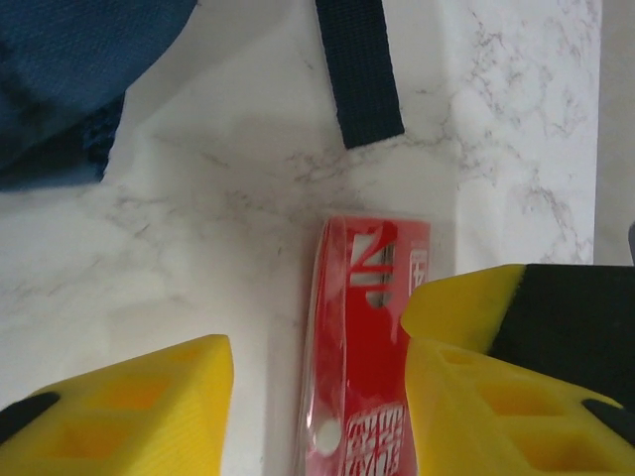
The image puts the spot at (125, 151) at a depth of 108 mm.
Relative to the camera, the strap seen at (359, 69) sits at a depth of 146 mm.
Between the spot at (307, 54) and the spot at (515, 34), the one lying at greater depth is the spot at (515, 34).
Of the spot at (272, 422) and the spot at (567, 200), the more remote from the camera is the spot at (567, 200).
